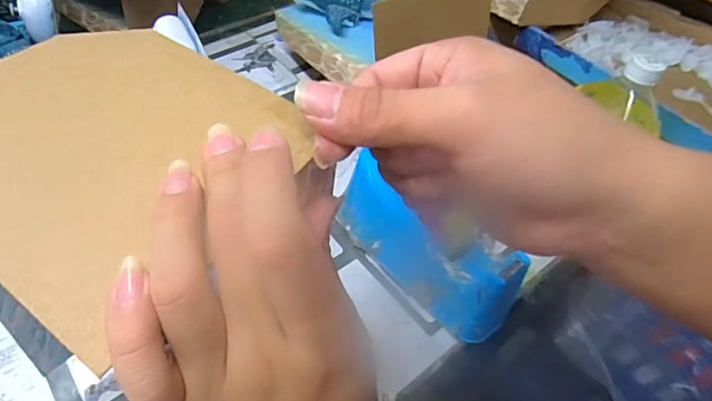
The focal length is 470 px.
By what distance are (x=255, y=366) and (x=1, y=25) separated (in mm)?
666

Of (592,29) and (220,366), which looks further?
(592,29)

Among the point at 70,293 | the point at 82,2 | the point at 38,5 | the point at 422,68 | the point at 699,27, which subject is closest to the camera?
the point at 70,293

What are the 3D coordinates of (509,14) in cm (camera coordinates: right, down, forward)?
(18.9, -23.5, 61.4)

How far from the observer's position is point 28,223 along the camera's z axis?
0.497 ft

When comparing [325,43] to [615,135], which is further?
[325,43]

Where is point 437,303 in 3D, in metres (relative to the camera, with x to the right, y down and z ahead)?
(0.076, 0.100, 0.483)

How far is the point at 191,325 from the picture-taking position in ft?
0.448

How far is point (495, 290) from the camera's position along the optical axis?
0.425 metres

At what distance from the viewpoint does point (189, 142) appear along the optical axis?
18.4 centimetres

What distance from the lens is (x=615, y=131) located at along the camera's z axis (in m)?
0.172

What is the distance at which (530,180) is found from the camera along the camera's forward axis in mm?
163

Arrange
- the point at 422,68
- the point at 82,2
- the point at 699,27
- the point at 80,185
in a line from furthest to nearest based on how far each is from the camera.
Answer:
the point at 82,2
the point at 699,27
the point at 422,68
the point at 80,185

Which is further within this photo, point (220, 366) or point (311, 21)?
point (311, 21)

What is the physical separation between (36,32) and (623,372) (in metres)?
0.874

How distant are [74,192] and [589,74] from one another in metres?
0.580

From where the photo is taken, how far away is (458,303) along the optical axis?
0.462 m

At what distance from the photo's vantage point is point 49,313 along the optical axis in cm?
13.7

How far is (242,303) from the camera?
0.463 feet

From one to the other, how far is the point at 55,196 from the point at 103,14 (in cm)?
68.3

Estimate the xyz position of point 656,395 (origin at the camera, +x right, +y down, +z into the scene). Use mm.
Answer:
(344, 225, 616)

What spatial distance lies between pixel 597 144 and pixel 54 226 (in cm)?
18.7

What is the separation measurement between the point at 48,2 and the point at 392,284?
0.582 meters
